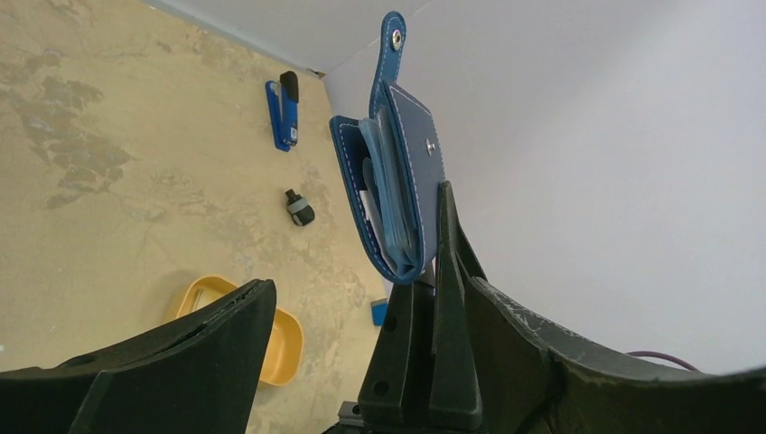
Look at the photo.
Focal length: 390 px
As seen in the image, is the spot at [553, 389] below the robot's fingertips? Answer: Yes.
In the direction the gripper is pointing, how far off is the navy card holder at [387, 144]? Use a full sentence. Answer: Along the gripper's pointing direction, the navy card holder at [387, 144] lies ahead of the fingertips by 0.054 meters.
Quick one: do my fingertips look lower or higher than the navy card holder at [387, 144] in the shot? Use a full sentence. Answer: The fingertips are lower in the shot.
